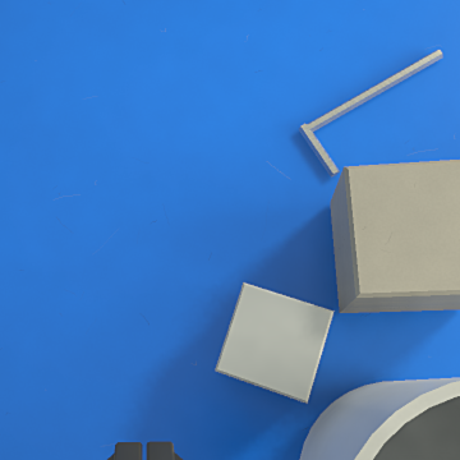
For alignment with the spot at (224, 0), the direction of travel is right.
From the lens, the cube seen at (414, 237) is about 209 millimeters away.
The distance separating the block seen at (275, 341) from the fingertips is 81 millimeters.
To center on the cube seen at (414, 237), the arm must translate right.
